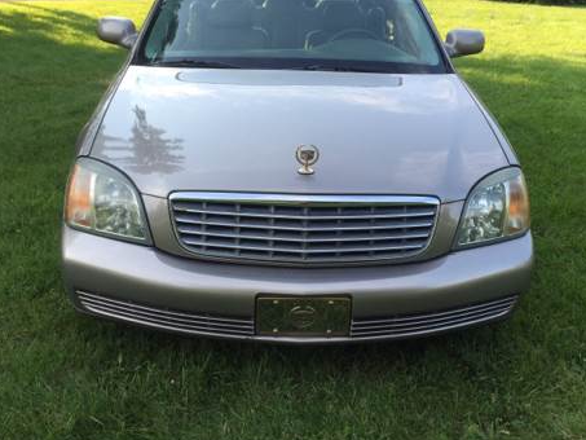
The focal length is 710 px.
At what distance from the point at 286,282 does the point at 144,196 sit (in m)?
0.59

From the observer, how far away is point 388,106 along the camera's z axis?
3.00 metres

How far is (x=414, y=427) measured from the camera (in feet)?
8.12

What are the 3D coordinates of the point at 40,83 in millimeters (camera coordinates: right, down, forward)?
(-2555, -1384, 7240)

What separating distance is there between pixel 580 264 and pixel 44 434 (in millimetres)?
2662

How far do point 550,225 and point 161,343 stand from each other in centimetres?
239

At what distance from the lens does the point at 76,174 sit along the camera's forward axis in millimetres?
2665

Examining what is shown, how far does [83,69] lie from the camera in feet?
26.1

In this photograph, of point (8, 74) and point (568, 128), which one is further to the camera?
point (8, 74)

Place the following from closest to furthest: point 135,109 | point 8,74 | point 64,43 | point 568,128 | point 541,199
point 135,109, point 541,199, point 568,128, point 8,74, point 64,43

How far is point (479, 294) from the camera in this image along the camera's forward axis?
2.50 metres

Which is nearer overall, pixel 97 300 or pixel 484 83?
pixel 97 300

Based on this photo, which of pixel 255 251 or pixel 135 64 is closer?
pixel 255 251

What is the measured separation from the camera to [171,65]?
3461 millimetres

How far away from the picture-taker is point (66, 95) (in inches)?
268

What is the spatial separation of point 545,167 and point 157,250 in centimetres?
342

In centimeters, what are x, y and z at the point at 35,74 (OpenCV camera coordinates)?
(-273, -154, 758)

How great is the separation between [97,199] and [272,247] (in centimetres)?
67

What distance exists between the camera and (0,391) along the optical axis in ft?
8.37

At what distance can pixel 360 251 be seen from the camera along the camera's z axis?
243 cm

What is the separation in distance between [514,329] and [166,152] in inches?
64.6

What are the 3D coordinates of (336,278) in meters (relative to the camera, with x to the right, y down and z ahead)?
(0.15, 0.20, 2.38)

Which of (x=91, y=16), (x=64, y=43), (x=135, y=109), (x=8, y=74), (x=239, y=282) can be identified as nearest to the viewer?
(x=239, y=282)
